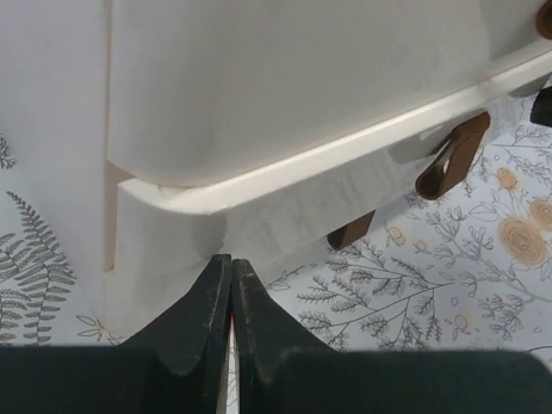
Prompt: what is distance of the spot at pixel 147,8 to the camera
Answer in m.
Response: Estimated at 0.075 metres.

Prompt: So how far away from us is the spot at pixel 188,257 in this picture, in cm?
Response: Maybe 13.6 centimetres.

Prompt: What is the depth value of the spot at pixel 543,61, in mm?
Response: Close to 180 millimetres.

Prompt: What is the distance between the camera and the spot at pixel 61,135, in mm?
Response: Estimated at 138 millimetres.

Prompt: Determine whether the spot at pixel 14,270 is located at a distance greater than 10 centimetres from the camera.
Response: yes

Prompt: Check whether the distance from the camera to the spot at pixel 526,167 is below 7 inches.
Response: no

